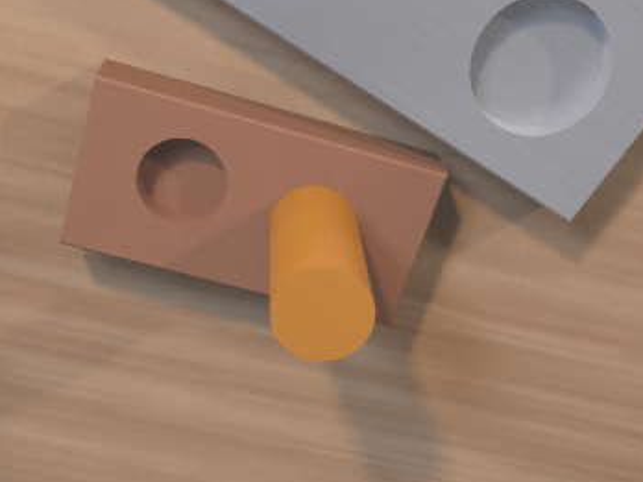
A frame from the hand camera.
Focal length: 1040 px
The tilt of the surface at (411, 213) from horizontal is 0°.
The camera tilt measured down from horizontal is 66°.
